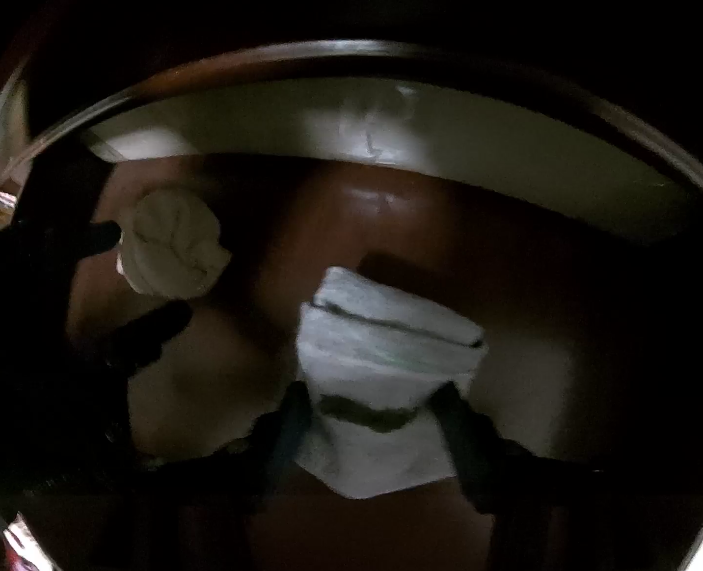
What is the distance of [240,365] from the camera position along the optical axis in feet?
0.460

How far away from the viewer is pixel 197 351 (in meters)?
0.144

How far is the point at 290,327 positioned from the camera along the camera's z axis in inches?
5.51

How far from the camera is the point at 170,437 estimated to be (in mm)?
137

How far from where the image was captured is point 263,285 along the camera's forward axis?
0.145 m

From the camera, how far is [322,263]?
0.143 meters

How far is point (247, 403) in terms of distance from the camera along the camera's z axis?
0.137 m

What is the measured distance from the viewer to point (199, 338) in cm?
14.6
